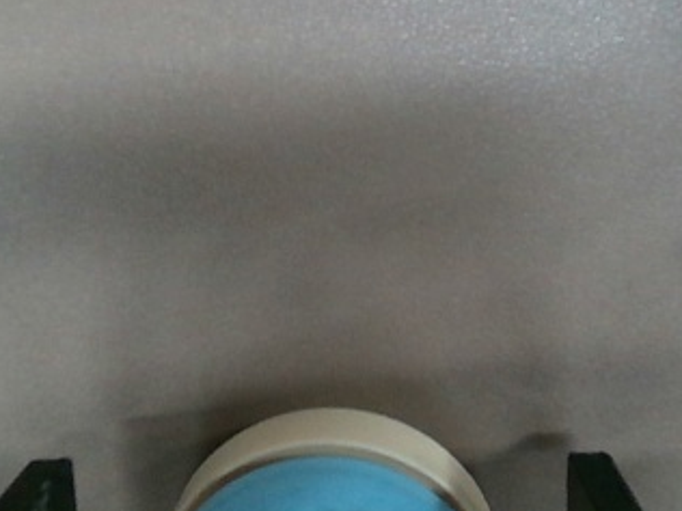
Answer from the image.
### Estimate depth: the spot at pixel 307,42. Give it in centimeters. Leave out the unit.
14.2

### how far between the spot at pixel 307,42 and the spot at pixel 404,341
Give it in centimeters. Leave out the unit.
5.6

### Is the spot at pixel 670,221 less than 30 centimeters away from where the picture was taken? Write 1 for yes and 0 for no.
1

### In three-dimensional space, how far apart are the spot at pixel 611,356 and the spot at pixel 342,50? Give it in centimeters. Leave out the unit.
7.3

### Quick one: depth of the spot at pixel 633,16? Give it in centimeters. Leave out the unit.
13.8

